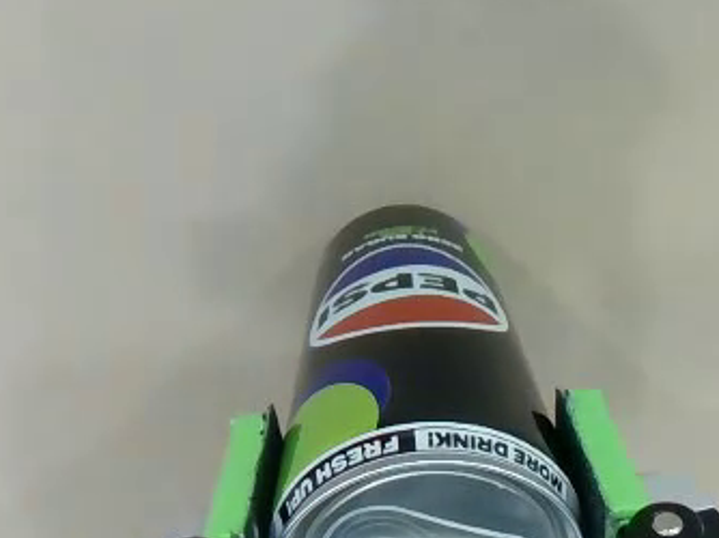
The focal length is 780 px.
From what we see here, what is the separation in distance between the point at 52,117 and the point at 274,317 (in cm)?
10.0

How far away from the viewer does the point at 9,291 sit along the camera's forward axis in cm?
26.1

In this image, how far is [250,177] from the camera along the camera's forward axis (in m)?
0.25

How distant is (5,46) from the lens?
233 mm

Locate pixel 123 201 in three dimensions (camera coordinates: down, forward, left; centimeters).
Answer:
(-2.2, 25.1, 7.8)

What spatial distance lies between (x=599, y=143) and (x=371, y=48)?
0.08 metres

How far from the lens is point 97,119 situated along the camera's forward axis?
0.794 feet

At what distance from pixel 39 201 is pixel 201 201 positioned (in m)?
0.06

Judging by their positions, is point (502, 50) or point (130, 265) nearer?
point (502, 50)

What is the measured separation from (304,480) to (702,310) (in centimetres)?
20.2

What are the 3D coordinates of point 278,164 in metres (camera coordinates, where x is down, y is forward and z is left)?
(-0.033, 0.248, 0.026)

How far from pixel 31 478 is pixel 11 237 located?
0.10 metres

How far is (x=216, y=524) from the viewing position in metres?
0.12

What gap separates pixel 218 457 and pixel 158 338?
0.168ft

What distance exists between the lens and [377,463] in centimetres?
11.0

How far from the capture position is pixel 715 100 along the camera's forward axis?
24.2 centimetres

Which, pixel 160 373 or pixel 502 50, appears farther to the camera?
pixel 160 373

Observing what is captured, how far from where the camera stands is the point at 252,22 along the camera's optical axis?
0.764 feet

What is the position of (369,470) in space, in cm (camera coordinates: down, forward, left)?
(2.9, 10.9, -0.1)

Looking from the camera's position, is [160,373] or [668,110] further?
[160,373]

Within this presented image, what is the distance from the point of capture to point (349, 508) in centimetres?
11.0
